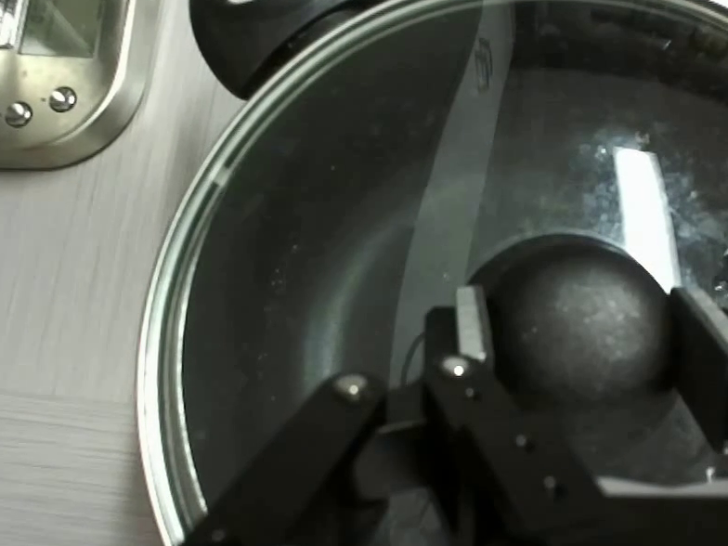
Question: Camera distance of the spot at pixel (281,42)? A rough figure will do.
Answer: 26cm

Question: Camera distance of the spot at pixel (464,430)? A rough figure will do.
Answer: 10cm

Question: Camera distance of the spot at pixel (557,447)? A rough figure will do.
Answer: 10cm

